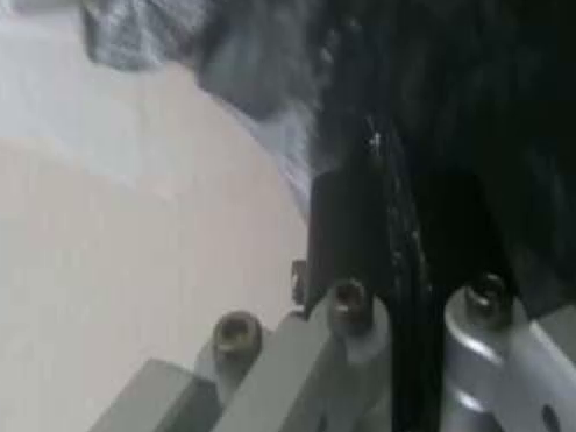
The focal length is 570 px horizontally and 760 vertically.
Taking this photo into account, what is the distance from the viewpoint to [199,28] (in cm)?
14.3

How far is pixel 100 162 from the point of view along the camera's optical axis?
0.240m

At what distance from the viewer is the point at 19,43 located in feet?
0.706

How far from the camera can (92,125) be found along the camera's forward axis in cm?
23.1

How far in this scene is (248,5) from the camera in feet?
0.461

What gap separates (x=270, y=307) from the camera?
0.269m

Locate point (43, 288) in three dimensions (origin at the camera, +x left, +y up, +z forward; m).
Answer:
(0.114, -0.025, 0.280)

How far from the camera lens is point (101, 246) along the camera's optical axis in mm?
263

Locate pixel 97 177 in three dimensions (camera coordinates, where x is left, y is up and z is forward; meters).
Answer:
(0.079, 0.013, 0.245)

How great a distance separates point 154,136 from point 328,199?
0.128 meters

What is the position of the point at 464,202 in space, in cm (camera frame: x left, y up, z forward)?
(-3.7, 0.2, 11.6)

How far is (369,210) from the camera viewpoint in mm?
116

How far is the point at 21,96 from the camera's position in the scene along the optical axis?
0.744 ft

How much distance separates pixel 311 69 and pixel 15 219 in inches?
6.88
